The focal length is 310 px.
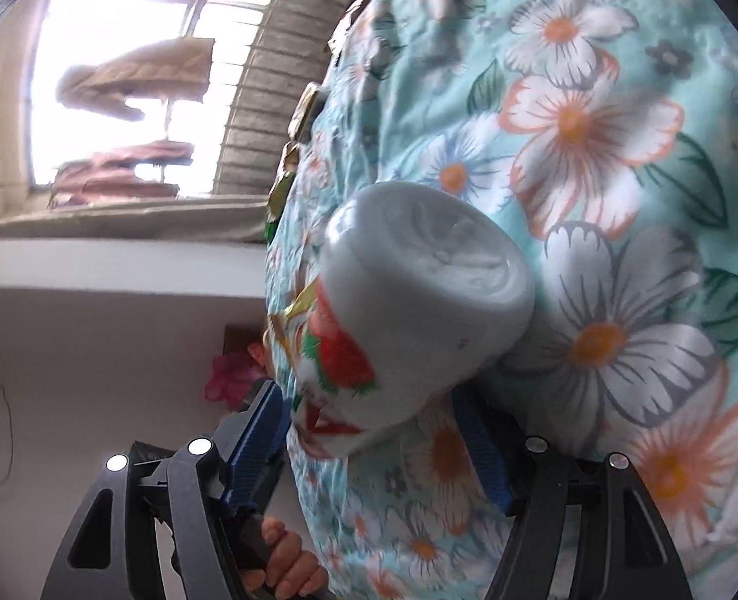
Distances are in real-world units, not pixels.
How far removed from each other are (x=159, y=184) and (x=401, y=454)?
1812 millimetres

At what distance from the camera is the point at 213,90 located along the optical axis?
1.538 meters

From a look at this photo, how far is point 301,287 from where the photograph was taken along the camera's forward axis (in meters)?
0.300

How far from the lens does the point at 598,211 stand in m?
0.070

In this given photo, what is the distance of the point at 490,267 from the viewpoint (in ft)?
0.269

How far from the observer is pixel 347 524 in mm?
201

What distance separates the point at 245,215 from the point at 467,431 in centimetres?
141.7

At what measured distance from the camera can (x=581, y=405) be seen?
0.238 feet

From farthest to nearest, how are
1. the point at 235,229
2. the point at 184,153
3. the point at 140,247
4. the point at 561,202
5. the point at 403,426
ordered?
the point at 184,153, the point at 235,229, the point at 140,247, the point at 403,426, the point at 561,202

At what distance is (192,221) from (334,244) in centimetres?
138.9

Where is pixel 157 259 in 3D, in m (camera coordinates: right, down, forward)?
(-0.834, -0.166, 1.019)

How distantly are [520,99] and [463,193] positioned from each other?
4.9 centimetres

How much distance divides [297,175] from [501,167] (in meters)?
0.285

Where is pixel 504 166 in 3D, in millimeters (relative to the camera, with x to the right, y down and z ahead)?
(52, -51, 103)

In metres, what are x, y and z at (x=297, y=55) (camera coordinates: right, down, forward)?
(-0.463, -1.624, 1.550)

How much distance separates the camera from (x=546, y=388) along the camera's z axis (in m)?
0.084

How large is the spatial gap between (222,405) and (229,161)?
173.0 cm

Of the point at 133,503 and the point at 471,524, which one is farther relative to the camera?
the point at 471,524

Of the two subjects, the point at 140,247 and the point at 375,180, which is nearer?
the point at 375,180

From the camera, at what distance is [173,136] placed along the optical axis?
165.5 cm

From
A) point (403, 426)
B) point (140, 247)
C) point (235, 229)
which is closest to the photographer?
point (403, 426)

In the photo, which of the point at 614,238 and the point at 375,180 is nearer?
the point at 614,238

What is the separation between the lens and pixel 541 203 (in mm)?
89
